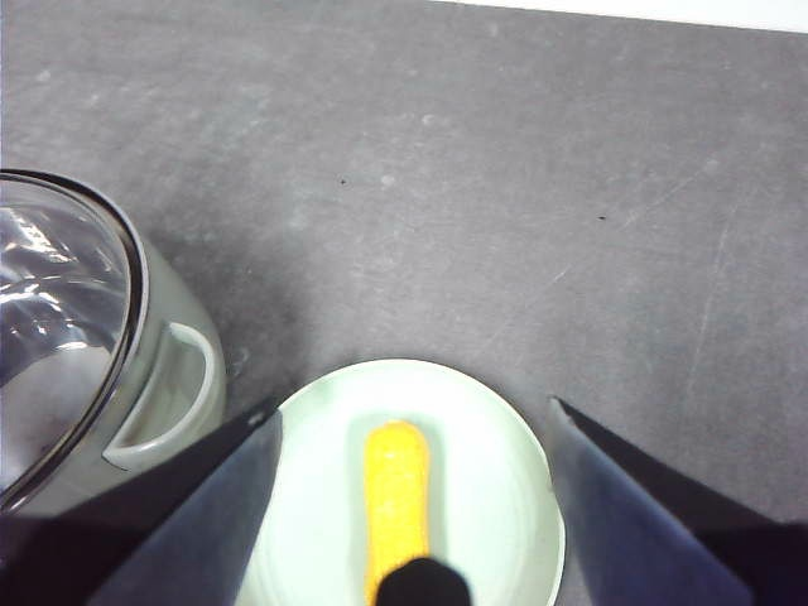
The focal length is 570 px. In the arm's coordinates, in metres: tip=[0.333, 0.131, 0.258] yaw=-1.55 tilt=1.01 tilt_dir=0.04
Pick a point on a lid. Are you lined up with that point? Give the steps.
Lid: at (66, 280)
Spot straight below the gripper: (420, 596)
Gap right in the picture ≈ -0.231 m
Gap up in the picture ≈ 0.175 m
Picture right, in the arm's axes = (cos(yaw), sin(yaw)) = (cos(-1.55), sin(-1.55)) = (0.021, -1.000)
Picture up, in the arm's axes = (-sin(yaw), cos(yaw)) = (1.000, 0.021)
Move = gap right * picture right + gap up * picture up = -0.231 * (0.021, -1.000) + 0.175 * (1.000, 0.021) = (0.170, 0.235) m
New position = tip + move = (0.333, 0.131) + (0.170, 0.235) = (0.503, 0.366) m
Length of the move = sqrt(0.170^2 + 0.235^2) = 0.290 m
Lined up (within 0.02 m)? 0.290 >= 0.02, so no
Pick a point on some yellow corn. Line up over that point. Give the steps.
Yellow corn: at (397, 451)
Spot straight below the gripper: (420, 596)
Gap right in the picture ≈ -0.014 m
Gap up in the picture ≈ 0.069 m
Picture right, in the arm's axes = (cos(yaw), sin(yaw)) = (cos(-1.55), sin(-1.55)) = (0.021, -1.000)
Picture up, in the arm's axes = (-sin(yaw), cos(yaw)) = (1.000, 0.021)
Move = gap right * picture right + gap up * picture up = -0.014 * (0.021, -1.000) + 0.069 * (1.000, 0.021) = (0.069, 0.015) m
New position = tip + move = (0.333, 0.131) + (0.069, 0.015) = (0.402, 0.146) m
Length of the move = sqrt(0.069^2 + 0.015^2) = 0.071 m
Lined up to begin with (within 0.02 m)? 0.071 >= 0.02, so no
